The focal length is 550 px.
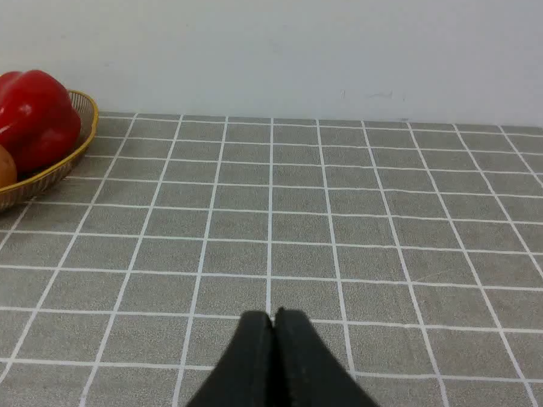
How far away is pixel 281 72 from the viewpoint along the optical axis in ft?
1.90

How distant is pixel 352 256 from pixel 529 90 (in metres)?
0.32

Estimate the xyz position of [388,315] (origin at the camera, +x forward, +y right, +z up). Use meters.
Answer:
(0.355, 0.075, -0.072)

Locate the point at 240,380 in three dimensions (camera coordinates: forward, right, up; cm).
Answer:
(8.5, -0.5, -2.8)

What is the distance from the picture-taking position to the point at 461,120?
611 mm

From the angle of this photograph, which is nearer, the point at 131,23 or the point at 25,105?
the point at 25,105

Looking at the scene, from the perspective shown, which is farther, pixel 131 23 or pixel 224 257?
pixel 131 23

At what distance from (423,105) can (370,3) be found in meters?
0.13

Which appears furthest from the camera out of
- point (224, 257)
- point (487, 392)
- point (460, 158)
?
point (460, 158)

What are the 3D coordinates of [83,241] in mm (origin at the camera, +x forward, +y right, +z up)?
(401, -139, -28)

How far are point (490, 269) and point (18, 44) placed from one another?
1.632 feet

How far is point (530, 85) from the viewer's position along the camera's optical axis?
23.06 inches

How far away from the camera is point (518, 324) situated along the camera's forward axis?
1.166ft

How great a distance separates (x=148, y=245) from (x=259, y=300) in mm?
99

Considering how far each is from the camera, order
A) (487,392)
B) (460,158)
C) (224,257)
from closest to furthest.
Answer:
(487,392) → (224,257) → (460,158)

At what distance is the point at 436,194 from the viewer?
1.587 ft

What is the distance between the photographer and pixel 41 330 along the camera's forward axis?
0.33 meters

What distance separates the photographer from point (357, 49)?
0.56 metres

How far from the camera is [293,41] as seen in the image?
1.828ft

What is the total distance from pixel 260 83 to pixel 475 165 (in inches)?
9.16

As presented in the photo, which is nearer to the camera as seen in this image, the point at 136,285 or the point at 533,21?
the point at 136,285

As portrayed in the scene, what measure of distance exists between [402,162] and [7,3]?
1.372 ft

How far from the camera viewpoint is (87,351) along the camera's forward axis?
0.32 meters
